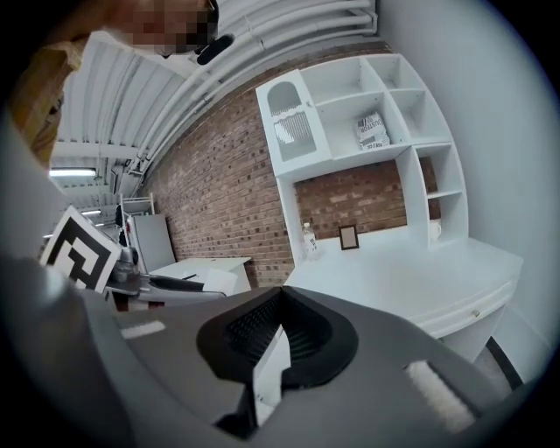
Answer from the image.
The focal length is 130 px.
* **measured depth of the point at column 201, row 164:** 128cm.
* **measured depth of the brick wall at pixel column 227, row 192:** 119cm.
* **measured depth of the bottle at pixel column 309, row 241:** 71cm.
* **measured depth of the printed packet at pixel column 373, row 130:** 57cm.
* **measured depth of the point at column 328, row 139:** 74cm.
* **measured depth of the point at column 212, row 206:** 129cm.
